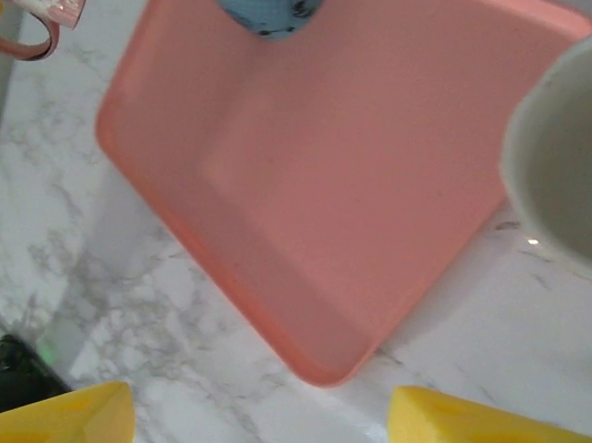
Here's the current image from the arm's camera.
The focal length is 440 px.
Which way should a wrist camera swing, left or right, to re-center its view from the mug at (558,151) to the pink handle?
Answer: Left
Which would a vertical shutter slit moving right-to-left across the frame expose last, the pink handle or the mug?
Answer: The pink handle
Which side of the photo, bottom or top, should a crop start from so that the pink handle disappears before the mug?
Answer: Top
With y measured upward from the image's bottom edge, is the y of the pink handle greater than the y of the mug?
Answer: Yes
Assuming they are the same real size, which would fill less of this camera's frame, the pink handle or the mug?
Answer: The pink handle
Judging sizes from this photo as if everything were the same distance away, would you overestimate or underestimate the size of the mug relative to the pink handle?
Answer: Overestimate
